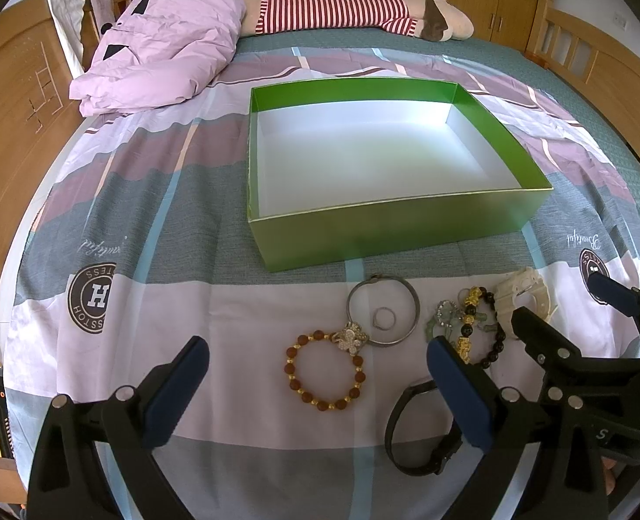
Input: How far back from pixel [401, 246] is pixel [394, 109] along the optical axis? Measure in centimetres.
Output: 8.7
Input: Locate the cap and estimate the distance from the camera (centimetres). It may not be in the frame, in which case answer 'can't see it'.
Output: can't see it
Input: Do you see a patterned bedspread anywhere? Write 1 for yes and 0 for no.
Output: 1
